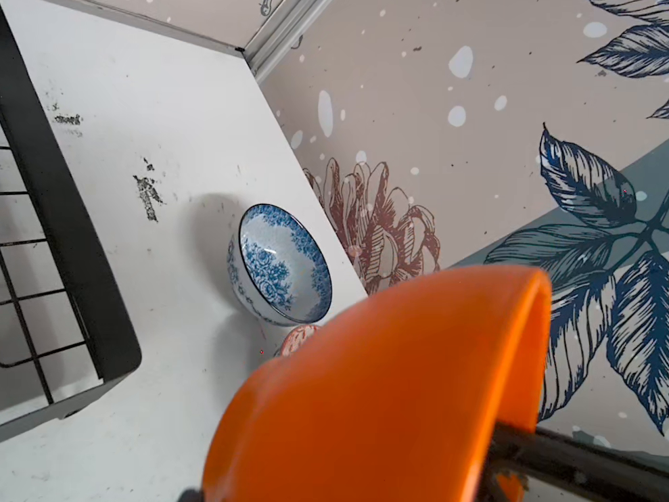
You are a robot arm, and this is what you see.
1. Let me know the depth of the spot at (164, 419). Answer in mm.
319mm
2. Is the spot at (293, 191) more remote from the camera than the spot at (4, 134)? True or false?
true
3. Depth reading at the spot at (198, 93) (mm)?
543mm
